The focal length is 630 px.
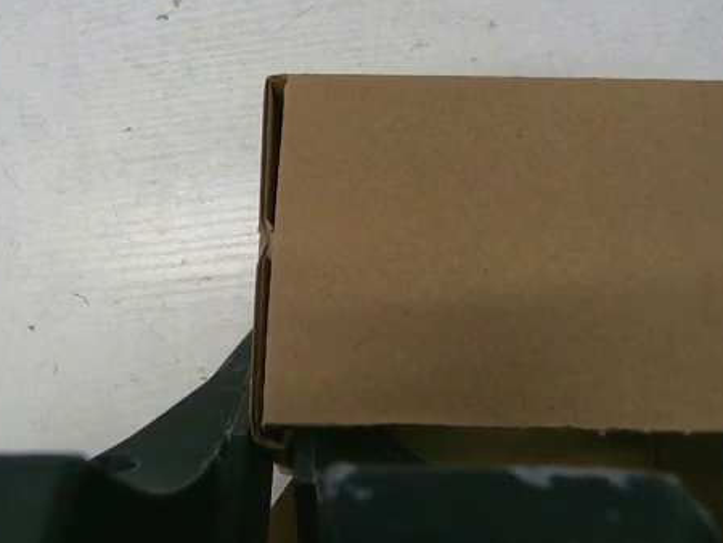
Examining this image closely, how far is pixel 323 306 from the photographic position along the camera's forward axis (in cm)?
9.1

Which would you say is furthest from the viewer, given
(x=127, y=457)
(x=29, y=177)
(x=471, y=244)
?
(x=29, y=177)

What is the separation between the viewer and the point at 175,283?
0.198m

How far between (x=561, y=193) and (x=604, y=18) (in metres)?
0.140

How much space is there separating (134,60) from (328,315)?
6.16 inches

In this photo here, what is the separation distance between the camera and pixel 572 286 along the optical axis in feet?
0.305

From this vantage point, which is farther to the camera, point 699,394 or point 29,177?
point 29,177

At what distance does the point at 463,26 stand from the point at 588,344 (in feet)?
0.492

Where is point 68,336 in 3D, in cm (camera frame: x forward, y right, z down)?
(19.5, -9.4, 2.1)

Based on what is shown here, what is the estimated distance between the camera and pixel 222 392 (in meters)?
0.102

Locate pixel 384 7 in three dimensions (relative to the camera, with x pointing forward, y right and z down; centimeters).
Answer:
(21.0, 0.7, -8.7)

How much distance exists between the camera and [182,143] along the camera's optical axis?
7.99 inches

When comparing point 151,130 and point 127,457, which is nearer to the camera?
point 127,457

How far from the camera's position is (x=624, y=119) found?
105 mm

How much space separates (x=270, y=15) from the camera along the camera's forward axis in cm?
20.9

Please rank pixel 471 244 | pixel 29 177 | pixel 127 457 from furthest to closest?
pixel 29 177, pixel 471 244, pixel 127 457

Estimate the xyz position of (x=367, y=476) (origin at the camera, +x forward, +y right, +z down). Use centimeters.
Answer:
(3.4, 0.0, 1.1)

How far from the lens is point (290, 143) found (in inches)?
4.00

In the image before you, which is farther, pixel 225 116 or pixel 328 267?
pixel 225 116

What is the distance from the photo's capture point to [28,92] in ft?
0.669

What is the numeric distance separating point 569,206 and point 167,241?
0.452ft

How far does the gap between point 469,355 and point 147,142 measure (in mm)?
153

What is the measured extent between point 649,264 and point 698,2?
6.28 inches
